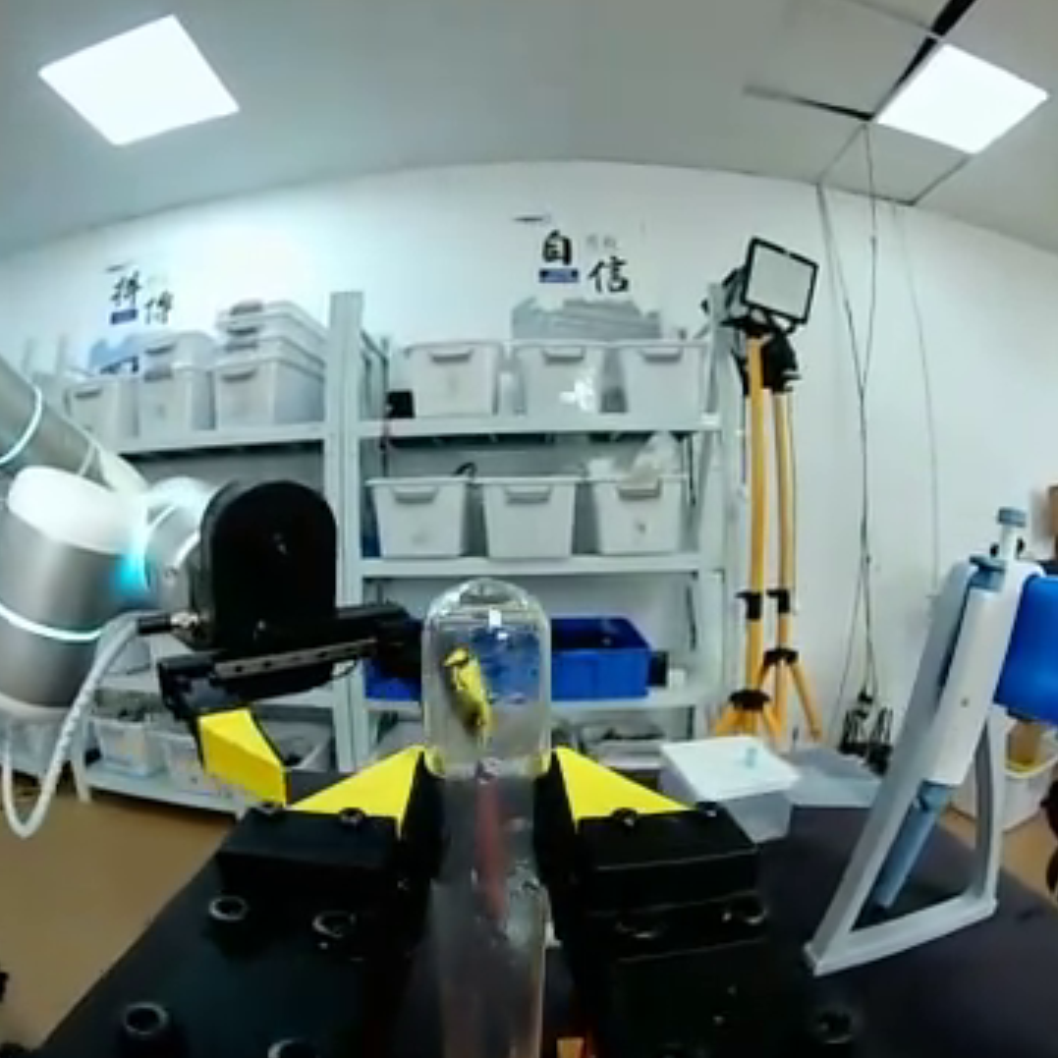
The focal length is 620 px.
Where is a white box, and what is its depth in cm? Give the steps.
Location: (529, 505)
Edge pixels: (487, 518), (573, 518)
Span in pixels = 573 - 487 = 86 px
Actual span ~ 24.2 cm
Distance = focal length * actual span / span in pixels = 620 * 24.2 / 86 = 174.5 cm
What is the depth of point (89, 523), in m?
0.35
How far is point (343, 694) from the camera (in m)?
1.84
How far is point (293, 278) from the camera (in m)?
2.40
